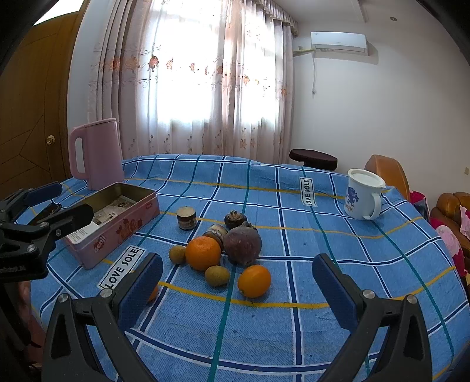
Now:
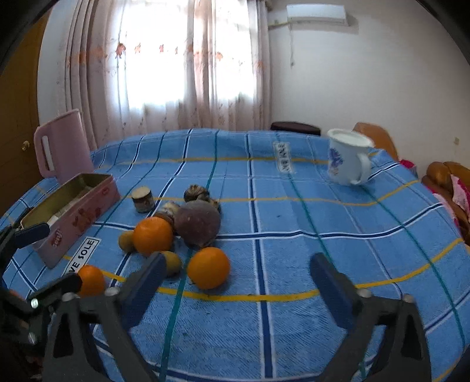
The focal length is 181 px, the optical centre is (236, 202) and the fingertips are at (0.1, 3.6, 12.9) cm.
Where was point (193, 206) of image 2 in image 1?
[242, 232]
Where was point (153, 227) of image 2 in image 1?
[207, 246]
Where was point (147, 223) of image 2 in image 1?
[200, 241]
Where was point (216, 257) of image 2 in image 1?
[261, 273]
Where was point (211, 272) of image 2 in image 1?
[258, 284]
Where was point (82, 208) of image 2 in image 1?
[127, 218]
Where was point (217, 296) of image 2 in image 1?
[259, 303]
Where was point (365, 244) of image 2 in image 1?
[372, 269]
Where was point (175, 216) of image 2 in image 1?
[223, 237]
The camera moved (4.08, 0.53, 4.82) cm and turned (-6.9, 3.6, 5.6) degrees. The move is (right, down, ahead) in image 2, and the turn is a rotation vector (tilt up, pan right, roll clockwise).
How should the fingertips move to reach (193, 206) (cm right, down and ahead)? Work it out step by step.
Match in image 1: (242, 232)
Lens distortion: small
With the camera's turn undone = (242, 232) rotated by (6.9, -3.6, -5.6) degrees = (232, 210)
Parallax in x = 232 - 193 = 39 px
Pixels from centre = 232 - 236 = -4 px
Depth = (focal length * move right - pixels from centre * move ahead) / parallax = (181 * 4.08 - (-4) * 4.82) / 39 = (738.48 - (-19.28)) / 39 = 757.76 / 39 = 19.4 cm
Right of the camera ~ -4.8 cm
Down from the camera ~ 0.5 cm
Offset = (right, down, depth) - fingertips = (-4.8, 0.5, 19.4) - (0.1, 3.6, 12.9) = (-4.9, -3.1, 6.5) cm
Between the fingers? no
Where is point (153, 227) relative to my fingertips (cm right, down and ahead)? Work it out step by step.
Match in image 1: (207, 246)
Lens distortion: too large to triangulate
Depth by eye ~ 17.4 cm
Right of the camera ~ -8.7 cm
Down from the camera ~ 2.7 cm
Offset = (right, down, depth) - fingertips = (-8.7, 2.7, 17.4) - (0.1, 3.6, 12.9) = (-8.8, -0.9, 4.5) cm
Between the fingers? no
